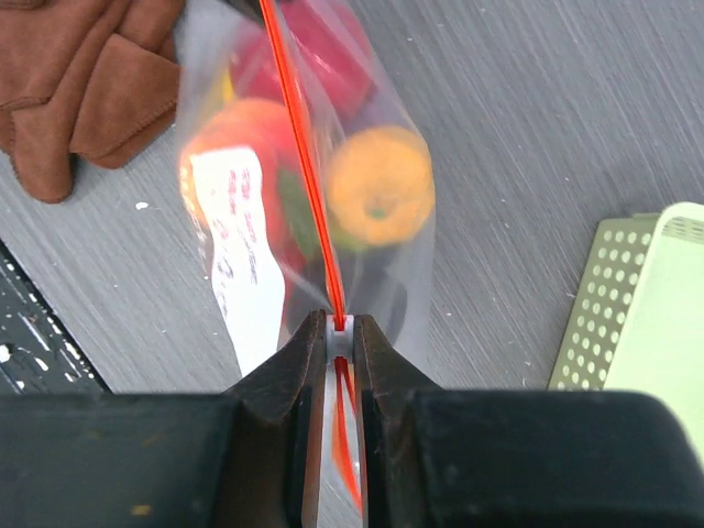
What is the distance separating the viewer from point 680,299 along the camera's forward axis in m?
0.382

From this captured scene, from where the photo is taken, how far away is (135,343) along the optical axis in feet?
1.230

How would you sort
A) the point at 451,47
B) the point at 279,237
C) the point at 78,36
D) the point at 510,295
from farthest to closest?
1. the point at 510,295
2. the point at 451,47
3. the point at 78,36
4. the point at 279,237

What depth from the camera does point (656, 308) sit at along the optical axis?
1.254ft

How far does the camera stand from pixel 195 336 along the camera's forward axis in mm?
376

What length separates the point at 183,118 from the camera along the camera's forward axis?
1.132 ft

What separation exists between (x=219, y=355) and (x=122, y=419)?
0.365 metres

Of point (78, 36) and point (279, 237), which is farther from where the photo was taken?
point (78, 36)

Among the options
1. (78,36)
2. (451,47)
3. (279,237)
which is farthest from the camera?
(451,47)

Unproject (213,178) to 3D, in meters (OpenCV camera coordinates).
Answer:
(-0.055, -0.038, 0.180)

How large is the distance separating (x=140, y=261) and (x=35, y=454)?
36.7 cm

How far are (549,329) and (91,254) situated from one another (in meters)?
0.403

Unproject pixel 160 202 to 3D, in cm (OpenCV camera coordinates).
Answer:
(-15.5, -5.5, 35.8)

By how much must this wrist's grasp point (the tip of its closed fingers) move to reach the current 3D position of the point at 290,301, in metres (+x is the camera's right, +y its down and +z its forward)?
(-0.019, -0.005, 0.020)

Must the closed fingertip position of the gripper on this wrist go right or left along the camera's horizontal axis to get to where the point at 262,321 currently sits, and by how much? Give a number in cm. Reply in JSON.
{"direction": "left", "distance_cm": 3.2}

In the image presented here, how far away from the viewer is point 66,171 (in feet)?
1.091

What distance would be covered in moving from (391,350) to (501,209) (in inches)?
11.77

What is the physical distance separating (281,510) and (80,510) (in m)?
0.038

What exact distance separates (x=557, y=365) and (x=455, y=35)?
0.966 ft

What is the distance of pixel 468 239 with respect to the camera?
0.371 meters

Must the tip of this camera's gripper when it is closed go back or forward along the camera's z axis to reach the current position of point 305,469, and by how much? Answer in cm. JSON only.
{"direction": "back", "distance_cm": 8.5}

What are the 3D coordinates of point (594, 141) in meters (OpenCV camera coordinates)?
(0.211, -0.108, 0.363)

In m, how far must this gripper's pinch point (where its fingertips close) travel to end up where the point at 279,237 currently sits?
0.043

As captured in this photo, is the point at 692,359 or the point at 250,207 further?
the point at 692,359

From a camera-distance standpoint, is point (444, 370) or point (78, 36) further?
point (444, 370)

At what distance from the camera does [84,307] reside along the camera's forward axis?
14.52 inches

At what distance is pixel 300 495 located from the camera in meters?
0.065
